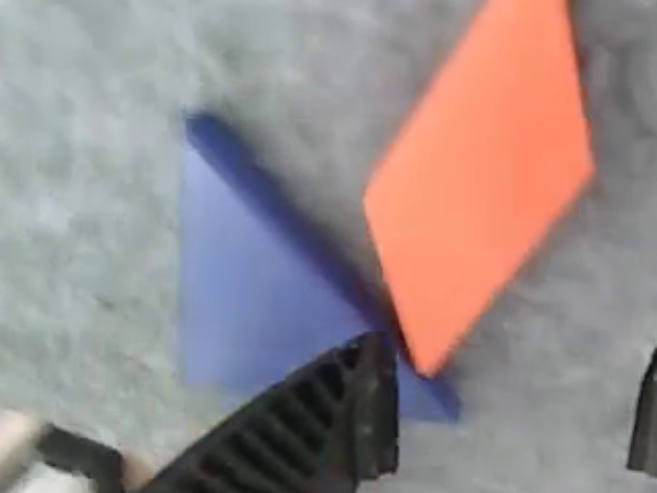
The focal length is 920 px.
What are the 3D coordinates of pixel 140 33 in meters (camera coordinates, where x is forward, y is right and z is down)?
(0.142, -0.027, -0.032)

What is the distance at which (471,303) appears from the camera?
0.483 feet

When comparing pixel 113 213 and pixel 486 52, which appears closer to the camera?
pixel 486 52

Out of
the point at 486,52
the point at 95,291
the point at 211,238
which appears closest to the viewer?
the point at 486,52

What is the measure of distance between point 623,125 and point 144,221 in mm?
80

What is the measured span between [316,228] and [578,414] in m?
0.059

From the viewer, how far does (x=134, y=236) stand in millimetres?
163

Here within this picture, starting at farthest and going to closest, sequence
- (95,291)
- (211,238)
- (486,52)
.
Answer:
(95,291), (211,238), (486,52)

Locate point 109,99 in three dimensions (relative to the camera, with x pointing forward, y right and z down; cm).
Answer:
(14.9, -3.3, -2.3)

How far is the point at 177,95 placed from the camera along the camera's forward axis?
0.146 metres

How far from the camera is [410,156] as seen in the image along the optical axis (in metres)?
0.137

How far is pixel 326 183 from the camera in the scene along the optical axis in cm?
14.8

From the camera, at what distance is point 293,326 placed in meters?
0.154

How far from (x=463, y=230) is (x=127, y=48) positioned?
5.7 centimetres

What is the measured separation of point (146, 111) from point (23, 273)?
0.140 feet

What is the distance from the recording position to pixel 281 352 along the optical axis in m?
0.158

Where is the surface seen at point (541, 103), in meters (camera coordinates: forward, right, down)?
(0.127, 0.030, -0.020)

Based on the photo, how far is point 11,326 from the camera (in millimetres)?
180

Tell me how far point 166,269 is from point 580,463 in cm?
8.3

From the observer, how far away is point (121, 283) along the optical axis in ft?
0.554

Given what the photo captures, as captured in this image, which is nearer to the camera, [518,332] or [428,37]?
[428,37]

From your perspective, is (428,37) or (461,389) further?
(461,389)

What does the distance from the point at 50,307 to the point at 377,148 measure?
7.0 centimetres
